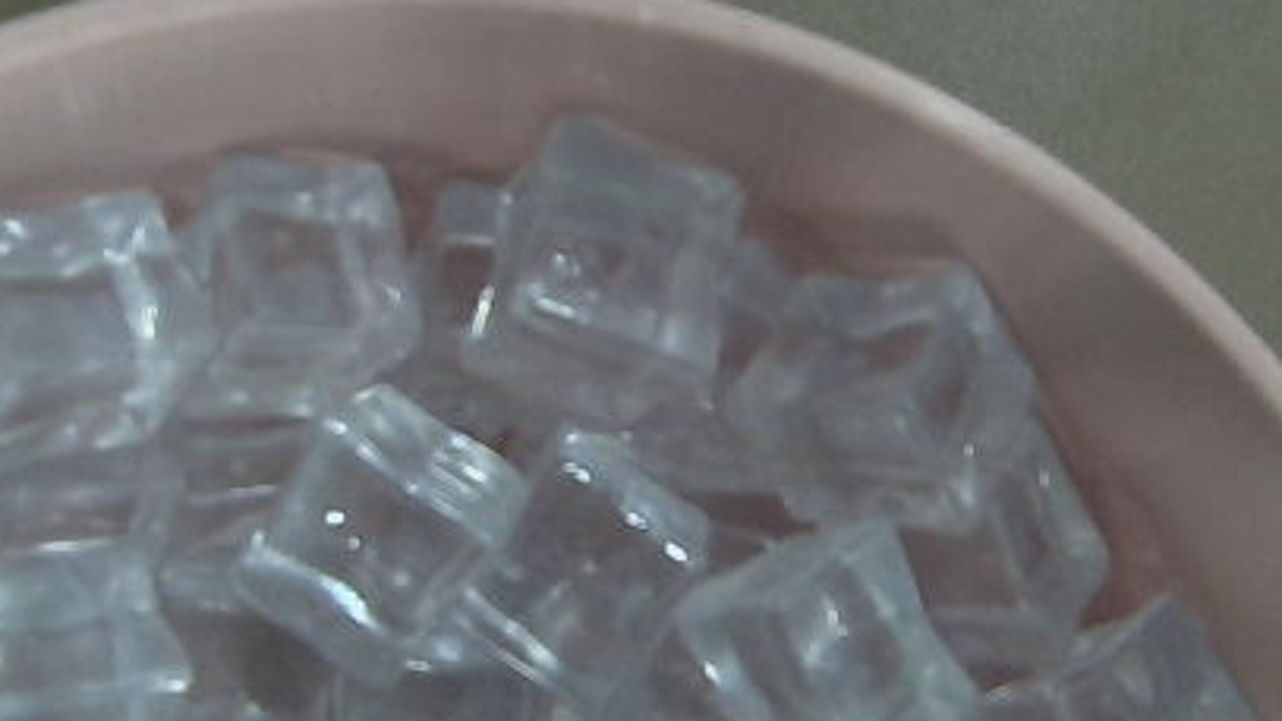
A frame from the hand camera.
At what distance from the camera does the ice @ x=593, y=325 appear in cm? About 15.0 centimetres.
Looking at the picture, what's the actual width of the ice @ x=593, y=325 in cm? Something like 2.3 centimetres.
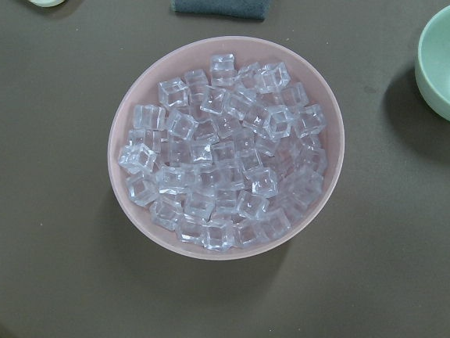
At what distance from the camera does the ice @ x=173, y=90 appear in cm? About 34.8 centimetres.
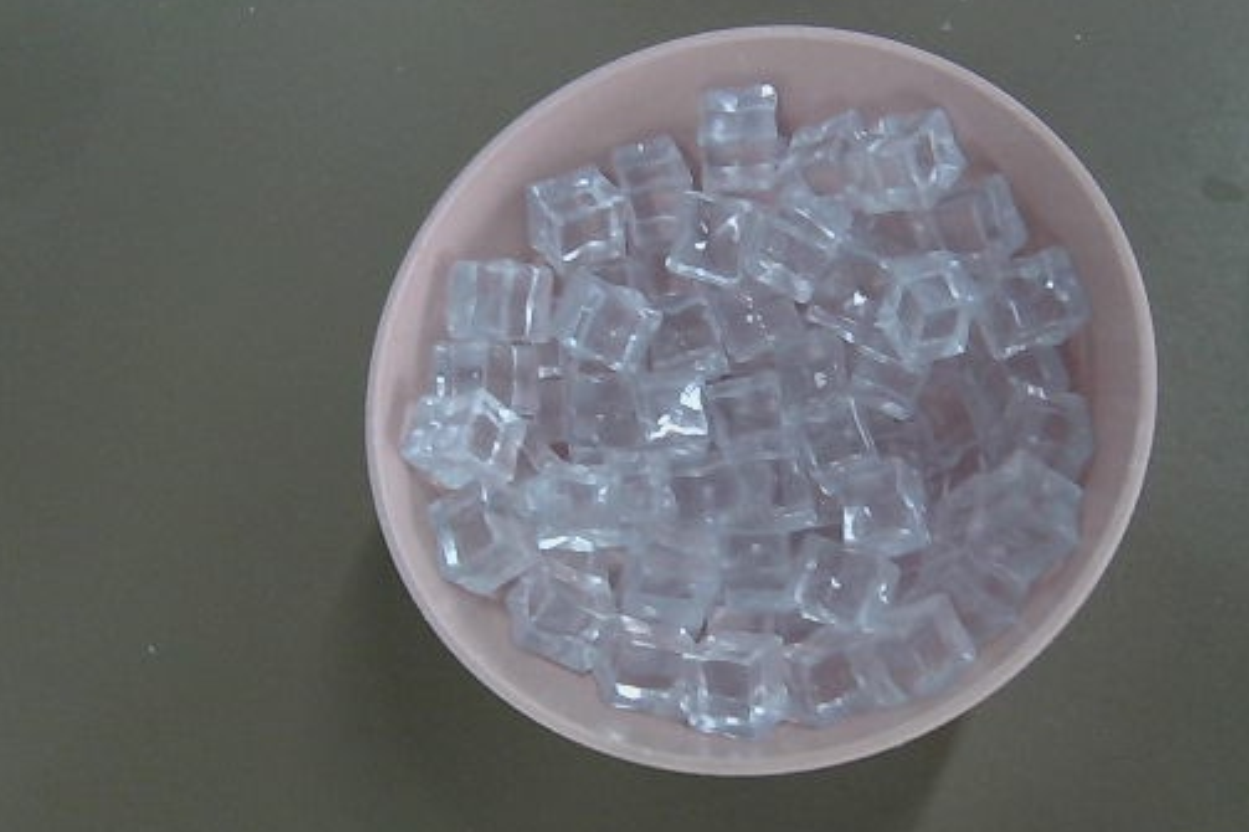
At what distance from the camera does the ice @ x=577, y=212 appear in cm? About 33.2 centimetres.
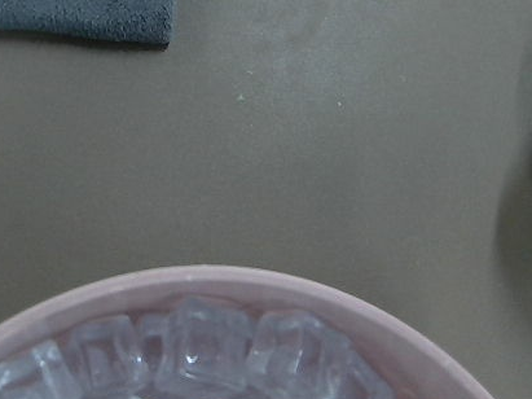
At what distance from the camera does the ice @ x=295, y=350 appear in cm? About 17.4 centimetres.
